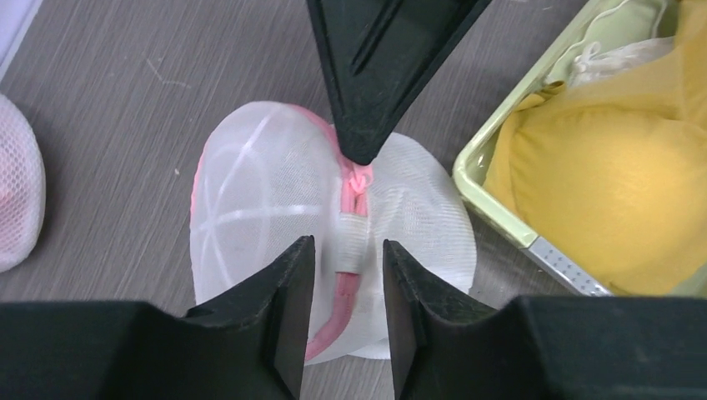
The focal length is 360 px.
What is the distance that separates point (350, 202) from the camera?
0.15 meters

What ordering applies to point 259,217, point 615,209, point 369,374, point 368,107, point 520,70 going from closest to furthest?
point 368,107 < point 259,217 < point 615,209 < point 369,374 < point 520,70

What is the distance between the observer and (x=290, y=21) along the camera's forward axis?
0.33 meters

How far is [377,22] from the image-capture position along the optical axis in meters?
0.12

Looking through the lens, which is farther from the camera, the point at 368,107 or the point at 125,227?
the point at 125,227

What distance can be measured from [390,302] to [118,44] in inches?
14.88

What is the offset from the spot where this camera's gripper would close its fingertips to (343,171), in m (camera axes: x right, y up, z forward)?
(-0.002, 0.032, 0.010)

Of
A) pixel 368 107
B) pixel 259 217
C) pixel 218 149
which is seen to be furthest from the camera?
pixel 218 149

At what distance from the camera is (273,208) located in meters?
0.17

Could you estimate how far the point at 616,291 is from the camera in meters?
0.25

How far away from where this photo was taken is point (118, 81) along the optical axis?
1.117ft

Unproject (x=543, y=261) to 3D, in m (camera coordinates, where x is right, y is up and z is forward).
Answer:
(0.109, -0.034, 0.205)

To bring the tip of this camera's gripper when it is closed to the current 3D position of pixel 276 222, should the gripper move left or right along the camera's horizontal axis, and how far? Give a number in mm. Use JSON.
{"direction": "left", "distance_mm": 34}

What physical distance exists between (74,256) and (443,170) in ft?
1.08

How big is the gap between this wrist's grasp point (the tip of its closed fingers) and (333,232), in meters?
0.009

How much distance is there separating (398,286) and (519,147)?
0.707 feet

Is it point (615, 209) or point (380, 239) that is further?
point (615, 209)

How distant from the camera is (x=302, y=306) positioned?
0.12 metres

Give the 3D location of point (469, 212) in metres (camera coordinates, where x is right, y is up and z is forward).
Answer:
(0.095, -0.009, 0.294)

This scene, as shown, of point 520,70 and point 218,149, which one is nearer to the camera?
point 218,149

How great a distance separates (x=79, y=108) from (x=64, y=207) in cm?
9.5

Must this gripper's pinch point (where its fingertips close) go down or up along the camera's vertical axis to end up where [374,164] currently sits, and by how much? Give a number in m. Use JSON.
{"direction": "up", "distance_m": 0.038}

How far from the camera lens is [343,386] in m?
0.29

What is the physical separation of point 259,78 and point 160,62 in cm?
10.0

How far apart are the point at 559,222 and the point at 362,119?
18.4cm

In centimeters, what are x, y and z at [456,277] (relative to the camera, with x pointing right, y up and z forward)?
(6.1, -4.4, 21.3)

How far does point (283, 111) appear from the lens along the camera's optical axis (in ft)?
0.64
